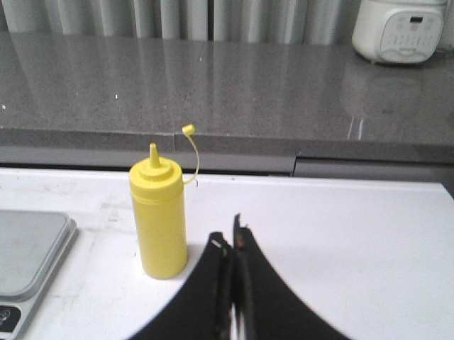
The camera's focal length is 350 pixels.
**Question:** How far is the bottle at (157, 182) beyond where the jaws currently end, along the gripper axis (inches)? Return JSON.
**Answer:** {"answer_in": 10.1}

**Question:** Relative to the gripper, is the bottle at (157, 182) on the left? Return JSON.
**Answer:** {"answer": true}

